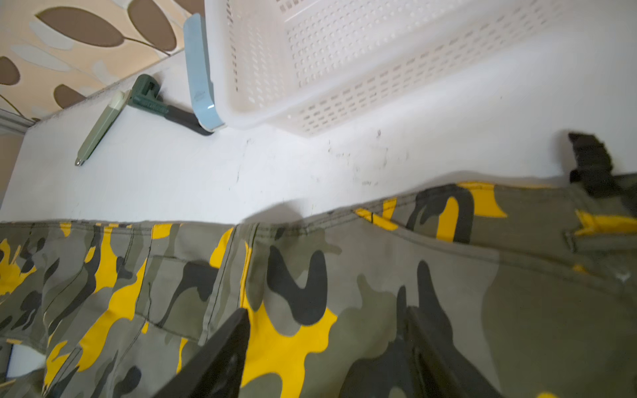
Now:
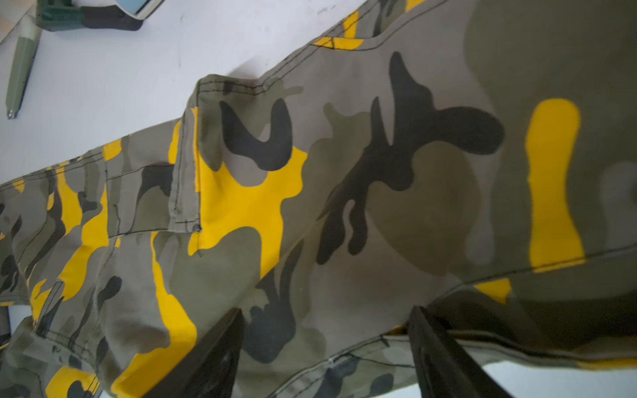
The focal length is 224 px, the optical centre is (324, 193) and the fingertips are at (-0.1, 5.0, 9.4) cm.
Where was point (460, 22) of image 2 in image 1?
[481, 283]
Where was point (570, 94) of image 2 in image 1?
[561, 391]
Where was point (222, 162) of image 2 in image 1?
[262, 301]
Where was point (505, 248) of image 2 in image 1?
out of view
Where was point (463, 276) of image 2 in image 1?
out of view
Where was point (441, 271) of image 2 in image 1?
out of view
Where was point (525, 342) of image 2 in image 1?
out of view
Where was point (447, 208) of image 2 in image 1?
out of view
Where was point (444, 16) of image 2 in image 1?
[467, 269]
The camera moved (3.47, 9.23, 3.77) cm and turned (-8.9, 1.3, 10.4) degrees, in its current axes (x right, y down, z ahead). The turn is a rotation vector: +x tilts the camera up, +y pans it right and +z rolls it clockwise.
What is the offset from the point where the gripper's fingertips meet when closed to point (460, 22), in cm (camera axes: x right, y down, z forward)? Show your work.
Match in image 1: (481, 283)
Lens distortion: small, but non-square pixels can throw off triangulation
Depth by eye ~ 11.3 cm
Right of the camera ~ 6.9 cm
Down from the camera ~ -8.2 cm
From the fingertips = (right, down, depth) - fingertips = (6.9, -8.2, 11.3) - (-0.1, 5.0, 9.4) = (7.0, -13.2, 1.9) cm
If I closed now, would that point be between the fingertips? no
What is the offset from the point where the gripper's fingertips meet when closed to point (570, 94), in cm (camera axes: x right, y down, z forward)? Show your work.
Match in image 1: (561, 391)
Lens distortion: small, but non-square pixels can throw off triangulation
Depth by eye ~ 9.5 cm
Right of the camera ~ 10.5 cm
Down from the camera ~ -4.0 cm
From the fingertips = (right, down, depth) - fingertips = (10.5, -4.0, 9.5) - (-0.1, 5.0, 9.4) = (10.6, -9.0, 0.1) cm
If I closed now, would that point be between the fingertips? no
